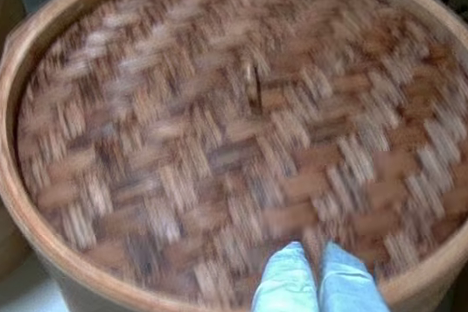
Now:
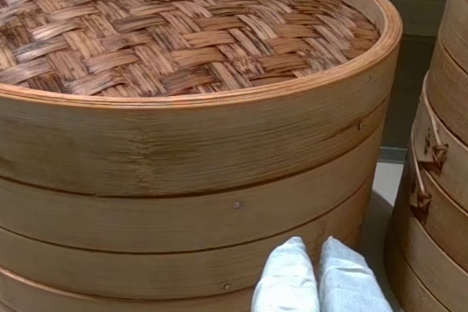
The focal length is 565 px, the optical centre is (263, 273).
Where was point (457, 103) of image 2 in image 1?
out of view
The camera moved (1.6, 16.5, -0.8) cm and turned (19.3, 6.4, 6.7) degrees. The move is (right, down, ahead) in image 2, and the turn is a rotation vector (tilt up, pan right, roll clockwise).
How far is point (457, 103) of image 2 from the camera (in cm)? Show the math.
In image 1: out of view, so can't triangulate
Depth: about 29.1 cm
